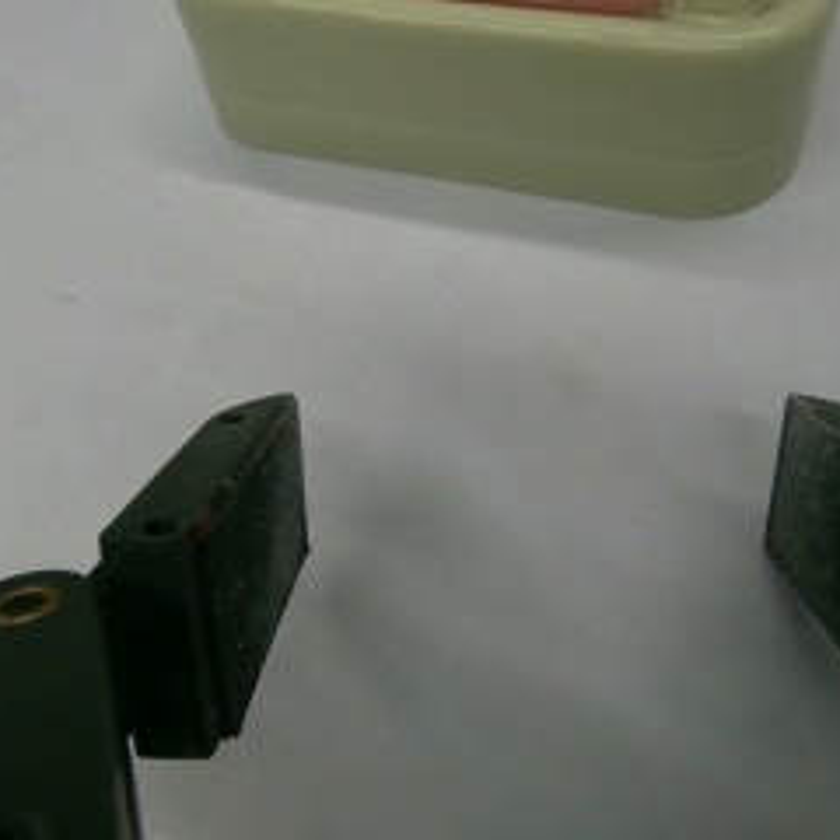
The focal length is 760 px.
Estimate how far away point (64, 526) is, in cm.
12.0
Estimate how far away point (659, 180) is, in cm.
13.2
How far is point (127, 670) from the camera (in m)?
0.066
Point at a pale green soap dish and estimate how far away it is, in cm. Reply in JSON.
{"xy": [617, 113], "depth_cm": 12.4}
